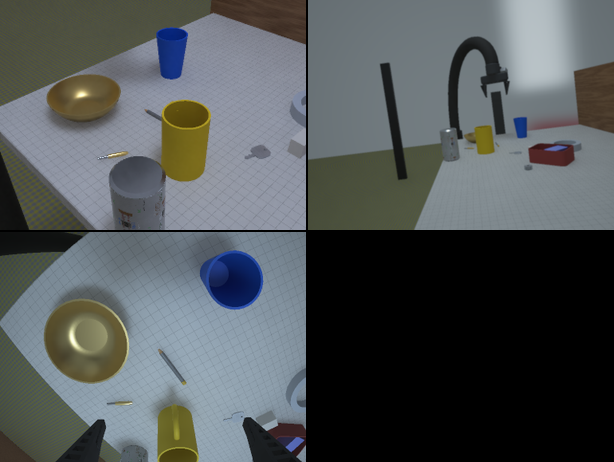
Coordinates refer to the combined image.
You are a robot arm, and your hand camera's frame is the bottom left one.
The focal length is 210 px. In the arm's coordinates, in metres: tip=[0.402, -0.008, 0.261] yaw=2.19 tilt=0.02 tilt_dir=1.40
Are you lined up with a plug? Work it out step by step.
Plug: pixel (121, 403)
Going straight down, the gripper lands at: (167, 325)
Offset right in the picture ≈ -0.089 m
Offset up in the picture ≈ -0.150 m
Picture right, in the arm's axes = (cos(yaw), sin(yaw)) = (cos(2.19), sin(2.19)) = (-0.580, 0.814)
Picture up, in the arm's axes = (-sin(yaw), cos(yaw)) = (-0.814, -0.580)
Move = offset right × picture right + offset up × picture up = -0.089 × (-0.580, 0.814) + (-0.150) × (-0.814, -0.580) = (0.174, 0.015) m
New position = tip + move = (0.402, -0.008) + (0.174, 0.015) = (0.576, 0.007) m
Distance to move = √(0.174² + 0.015²) = 0.175 m
Lined up (within 0.02 m)? 0.175 ≥ 0.02, so no
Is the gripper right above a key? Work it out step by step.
Key: pixel (236, 417)
Going straight down, the gripper lands at: (167, 325)
Offset right in the picture ≈ 0.150 m
Offset up in the picture ≈ -0.200 m
Picture right, in the arm's axes = (cos(yaw), sin(yaw)) = (cos(2.19), sin(2.19)) = (-0.580, 0.814)
Picture up, in the arm's axes = (-sin(yaw), cos(yaw)) = (-0.814, -0.580)
Move = offset right × picture right + offset up × picture up = 0.150 × (-0.580, 0.814) + (-0.200) × (-0.814, -0.580) = (0.076, 0.238) m
New position = tip + move = (0.402, -0.008) + (0.076, 0.238) = (0.478, 0.230) m
Distance to move = √(0.076² + 0.238²) = 0.250 m
Lined up (within 0.02 m)? 0.250 ≥ 0.02, so no
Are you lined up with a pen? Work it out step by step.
Pen: pixel (171, 366)
Going straight down, the gripper lands at: (167, 325)
Offset right in the picture ≈ 0.008 m
Offset up in the picture ≈ -0.070 m
Picture right, in the arm's axes = (cos(yaw), sin(yaw)) = (cos(2.19), sin(2.19)) = (-0.580, 0.814)
Picture up, in the arm's axes = (-sin(yaw), cos(yaw)) = (-0.814, -0.580)
Move = offset right × picture right + offset up × picture up = 0.008 × (-0.580, 0.814) + (-0.070) × (-0.814, -0.580) = (0.052, 0.047) m
New position = tip + move = (0.402, -0.008) + (0.052, 0.047) = (0.454, 0.039) m
Distance to move = √(0.052² + 0.047²) = 0.070 m
Lined up (within 0.02 m)? 0.070 ≥ 0.02, so no
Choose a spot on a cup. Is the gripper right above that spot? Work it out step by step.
Cup: pixel (233, 279)
Going straight down, the gripper lands at: (167, 325)
Offset right in the picture ≈ 0.095 m
Offset up in the picture ≈ 0.081 m
Picture right, in the arm's axes = (cos(yaw), sin(yaw)) = (cos(2.19), sin(2.19)) = (-0.580, 0.814)
Picture up, in the arm's axes = (-sin(yaw), cos(yaw)) = (-0.814, -0.580)
Move = offset right × picture right + offset up × picture up = 0.095 × (-0.580, 0.814) + 0.081 × (-0.814, -0.580) = (-0.121, 0.030) m
New position = tip + move = (0.402, -0.008) + (-0.121, 0.030) = (0.281, 0.022) m
Distance to move = √((-0.121)² + 0.030²) = 0.125 m
Lined up (within 0.02 m)? 0.125 ≥ 0.02, so no
